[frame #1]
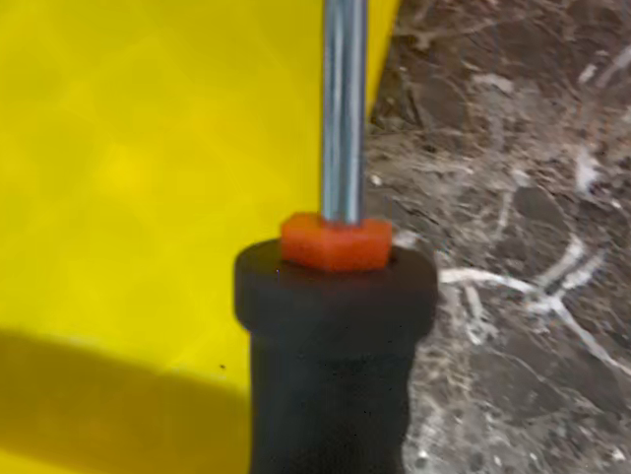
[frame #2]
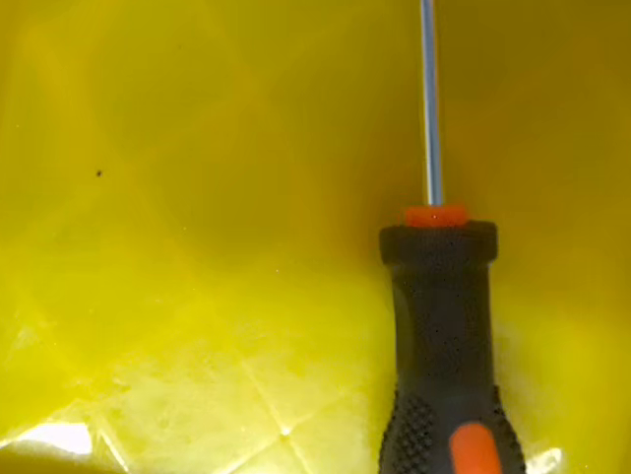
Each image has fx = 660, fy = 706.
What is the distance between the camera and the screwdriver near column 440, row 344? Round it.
It's 13 cm away.
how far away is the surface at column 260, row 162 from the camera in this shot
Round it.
I'd say 15 cm.
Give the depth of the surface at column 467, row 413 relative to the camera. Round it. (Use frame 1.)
Close to 26 cm.
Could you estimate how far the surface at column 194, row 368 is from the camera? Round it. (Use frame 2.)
Its depth is about 16 cm.
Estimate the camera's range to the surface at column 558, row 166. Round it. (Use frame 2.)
The camera is 14 cm from the surface at column 558, row 166.
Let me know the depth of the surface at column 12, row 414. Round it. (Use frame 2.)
About 16 cm.
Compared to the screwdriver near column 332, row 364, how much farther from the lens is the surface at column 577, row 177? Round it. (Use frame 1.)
17 cm farther.
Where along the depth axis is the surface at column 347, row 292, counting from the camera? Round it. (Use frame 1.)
8 cm, roughly.
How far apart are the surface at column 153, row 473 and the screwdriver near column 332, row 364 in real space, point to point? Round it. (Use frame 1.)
It's about 20 cm.
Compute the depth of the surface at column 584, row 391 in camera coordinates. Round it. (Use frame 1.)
I'd say 25 cm.
